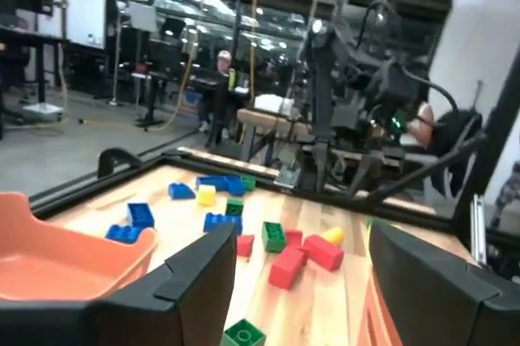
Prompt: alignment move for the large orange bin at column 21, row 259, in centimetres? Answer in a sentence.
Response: I'd say 30.6 cm left and 15.7 cm down.

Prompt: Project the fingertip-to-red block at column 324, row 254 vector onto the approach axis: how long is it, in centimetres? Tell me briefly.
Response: 33.9 cm from the fingertips.

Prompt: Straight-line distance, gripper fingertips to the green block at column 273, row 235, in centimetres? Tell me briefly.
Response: About 42.9 cm from the green block at column 273, row 235.

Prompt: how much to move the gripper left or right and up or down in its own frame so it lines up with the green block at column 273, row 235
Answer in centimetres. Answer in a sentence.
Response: Move 1.1 cm left and 20.6 cm down.

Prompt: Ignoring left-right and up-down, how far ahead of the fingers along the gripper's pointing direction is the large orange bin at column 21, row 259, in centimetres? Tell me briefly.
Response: Close to 22.7 cm.

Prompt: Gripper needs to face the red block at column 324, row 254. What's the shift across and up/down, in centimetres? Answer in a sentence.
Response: Adjust 6.8 cm right and 21.9 cm down.

